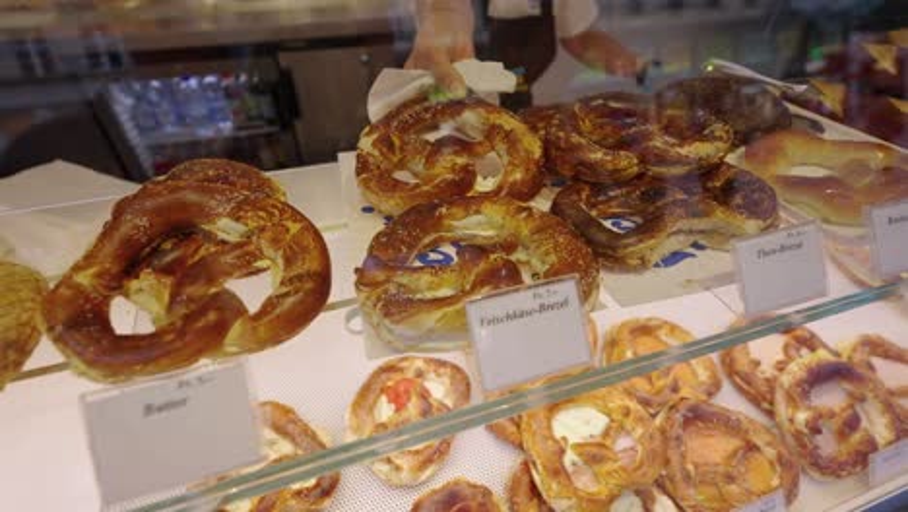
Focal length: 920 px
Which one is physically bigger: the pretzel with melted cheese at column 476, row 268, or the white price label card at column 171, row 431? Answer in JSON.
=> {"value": "pretzel with melted cheese"}
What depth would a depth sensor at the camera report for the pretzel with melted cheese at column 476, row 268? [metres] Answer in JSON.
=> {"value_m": 0.601}
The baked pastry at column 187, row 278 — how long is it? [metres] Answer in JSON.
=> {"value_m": 0.181}
